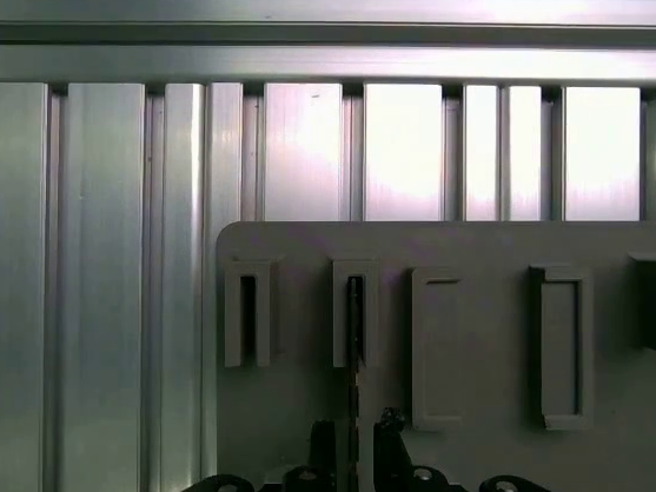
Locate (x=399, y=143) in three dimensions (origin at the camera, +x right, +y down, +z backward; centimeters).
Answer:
(2.8, -4.1, -18.4)

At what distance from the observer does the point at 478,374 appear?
0.584 ft

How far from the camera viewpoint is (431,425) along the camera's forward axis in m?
0.167

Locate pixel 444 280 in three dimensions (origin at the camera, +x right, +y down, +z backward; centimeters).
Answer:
(4.2, 1.3, -16.8)

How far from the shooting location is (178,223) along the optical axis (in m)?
0.184

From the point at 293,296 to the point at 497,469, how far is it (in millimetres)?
103

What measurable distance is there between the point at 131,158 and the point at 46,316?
72 millimetres

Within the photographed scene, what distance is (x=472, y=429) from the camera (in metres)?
0.178

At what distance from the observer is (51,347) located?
0.184 metres

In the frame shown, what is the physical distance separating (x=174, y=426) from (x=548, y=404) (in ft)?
0.467

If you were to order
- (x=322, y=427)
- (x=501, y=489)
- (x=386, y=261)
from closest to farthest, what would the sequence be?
(x=501, y=489) < (x=322, y=427) < (x=386, y=261)

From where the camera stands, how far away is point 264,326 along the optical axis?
0.513 ft

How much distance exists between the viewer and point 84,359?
0.184m

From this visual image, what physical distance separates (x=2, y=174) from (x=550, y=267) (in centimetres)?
21.5

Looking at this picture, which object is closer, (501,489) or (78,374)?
(501,489)

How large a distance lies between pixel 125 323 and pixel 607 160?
202 mm

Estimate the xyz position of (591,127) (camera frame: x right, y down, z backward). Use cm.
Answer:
(10.5, -4.7, -18.5)

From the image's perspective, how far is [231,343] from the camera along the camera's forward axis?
0.156m

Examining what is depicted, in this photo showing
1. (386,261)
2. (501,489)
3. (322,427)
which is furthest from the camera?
(386,261)

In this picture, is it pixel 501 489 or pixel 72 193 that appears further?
pixel 72 193

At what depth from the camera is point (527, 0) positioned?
0.599ft

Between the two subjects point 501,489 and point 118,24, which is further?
point 118,24

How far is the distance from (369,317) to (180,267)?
7.9 centimetres
